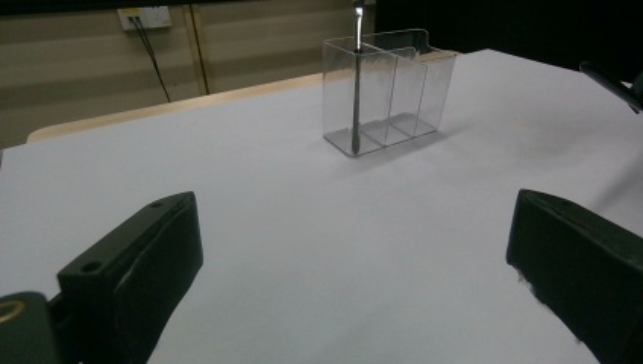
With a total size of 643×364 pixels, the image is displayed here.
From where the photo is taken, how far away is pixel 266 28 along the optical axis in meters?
1.504

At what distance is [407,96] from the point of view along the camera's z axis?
1.054 ft

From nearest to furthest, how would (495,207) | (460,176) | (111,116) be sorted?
(495,207) → (460,176) → (111,116)

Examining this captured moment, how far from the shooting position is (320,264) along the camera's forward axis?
22.0 centimetres

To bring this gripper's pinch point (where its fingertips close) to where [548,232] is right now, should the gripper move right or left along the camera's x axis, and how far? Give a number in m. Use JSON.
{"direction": "right", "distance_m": 0.045}

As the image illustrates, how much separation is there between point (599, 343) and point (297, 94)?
43.8cm

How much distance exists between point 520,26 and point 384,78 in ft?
3.343

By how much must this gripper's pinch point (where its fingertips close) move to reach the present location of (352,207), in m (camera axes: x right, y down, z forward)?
(0.015, 0.013, 0.155)

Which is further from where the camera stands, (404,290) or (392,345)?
(404,290)

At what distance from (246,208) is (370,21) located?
180.8 cm

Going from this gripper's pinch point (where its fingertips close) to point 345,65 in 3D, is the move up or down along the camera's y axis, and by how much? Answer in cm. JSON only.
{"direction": "up", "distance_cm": 10.9}

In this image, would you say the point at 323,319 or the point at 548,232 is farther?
the point at 323,319

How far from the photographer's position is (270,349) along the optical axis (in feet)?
0.567

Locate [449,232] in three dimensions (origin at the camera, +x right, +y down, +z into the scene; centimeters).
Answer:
(9.5, 3.8, 24.5)

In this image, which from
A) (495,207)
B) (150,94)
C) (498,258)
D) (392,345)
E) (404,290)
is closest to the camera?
(392,345)

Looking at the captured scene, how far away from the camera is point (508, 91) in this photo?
0.484m

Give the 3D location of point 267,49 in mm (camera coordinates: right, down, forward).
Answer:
(-259, -631, 1558)

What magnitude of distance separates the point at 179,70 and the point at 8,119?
0.595 m

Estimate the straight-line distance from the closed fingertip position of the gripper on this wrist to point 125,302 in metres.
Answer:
0.072

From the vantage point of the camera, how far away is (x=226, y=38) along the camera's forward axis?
142.6 centimetres

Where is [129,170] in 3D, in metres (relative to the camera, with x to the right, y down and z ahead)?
(-0.183, -0.011, 0.311)

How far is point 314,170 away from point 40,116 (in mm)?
1329

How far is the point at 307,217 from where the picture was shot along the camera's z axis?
258mm

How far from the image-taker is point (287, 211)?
0.864 feet

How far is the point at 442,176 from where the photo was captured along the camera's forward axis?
0.305 metres

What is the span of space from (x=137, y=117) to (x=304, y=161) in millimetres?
279

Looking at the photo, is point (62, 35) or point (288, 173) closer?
point (288, 173)
